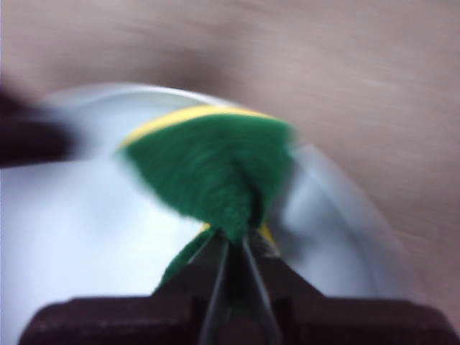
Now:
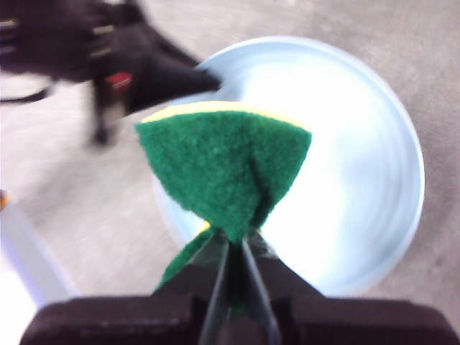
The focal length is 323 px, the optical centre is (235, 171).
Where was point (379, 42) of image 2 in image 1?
[281, 19]
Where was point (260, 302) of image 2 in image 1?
on the gripper
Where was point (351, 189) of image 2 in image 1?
hidden
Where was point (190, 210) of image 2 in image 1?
moved
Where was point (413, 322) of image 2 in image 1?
on the gripper
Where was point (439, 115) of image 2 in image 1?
[339, 102]
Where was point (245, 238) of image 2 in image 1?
on the gripper
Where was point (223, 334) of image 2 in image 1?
on the gripper
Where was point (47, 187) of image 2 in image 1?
out of view
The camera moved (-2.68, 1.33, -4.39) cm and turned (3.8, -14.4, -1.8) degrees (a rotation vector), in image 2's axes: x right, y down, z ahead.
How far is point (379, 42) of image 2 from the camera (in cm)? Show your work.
In image 1: (281, 19)
Lens distortion: small
With the camera's turn undone = (281, 19) rotated by (-3.8, 14.4, 1.8) degrees = (371, 38)
Parallax in x = 371 - 379 = -8 px, too small to triangulate
Depth ≈ 34.6 cm
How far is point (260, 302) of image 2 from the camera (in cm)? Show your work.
In image 1: it moves with the camera, so can't triangulate
Depth ≈ 8.3 cm
